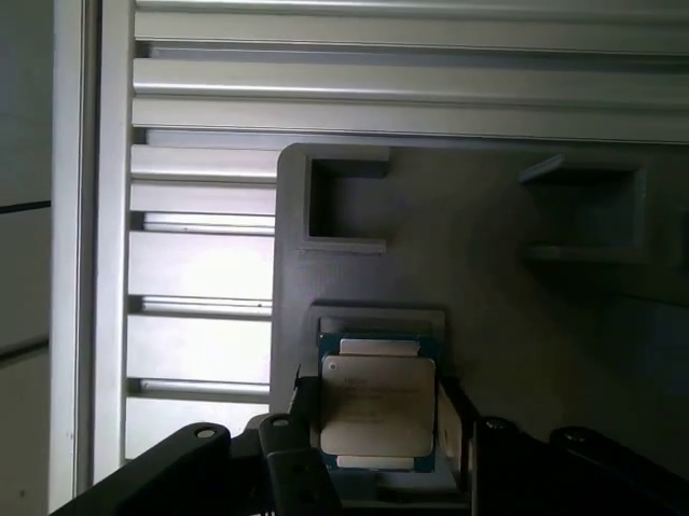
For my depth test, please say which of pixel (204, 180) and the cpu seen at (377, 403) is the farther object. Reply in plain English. Comparing the cpu seen at (377, 403) and pixel (204, 180), the more distant object is pixel (204, 180).
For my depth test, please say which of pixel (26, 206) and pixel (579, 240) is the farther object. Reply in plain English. Comparing pixel (579, 240) and pixel (26, 206), the more distant object is pixel (26, 206).
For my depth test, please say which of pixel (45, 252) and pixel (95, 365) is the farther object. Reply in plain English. Comparing pixel (95, 365) and pixel (45, 252), the more distant object is pixel (45, 252).
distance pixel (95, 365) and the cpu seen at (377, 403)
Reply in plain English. The actual distance between pixel (95, 365) and the cpu seen at (377, 403) is close to 0.139 m.
